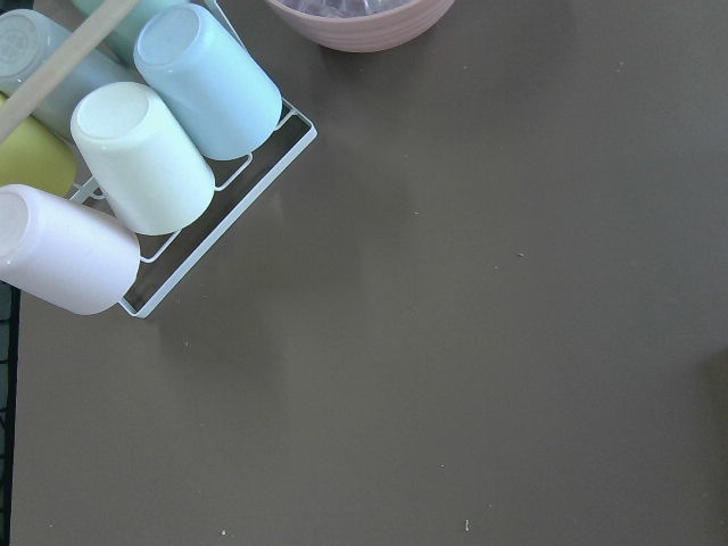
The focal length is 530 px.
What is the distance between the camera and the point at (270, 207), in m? About 0.417 m
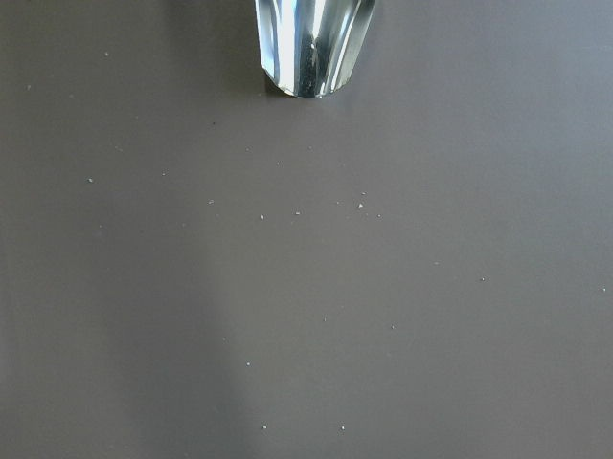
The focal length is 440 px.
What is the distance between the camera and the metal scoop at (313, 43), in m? About 0.326 m
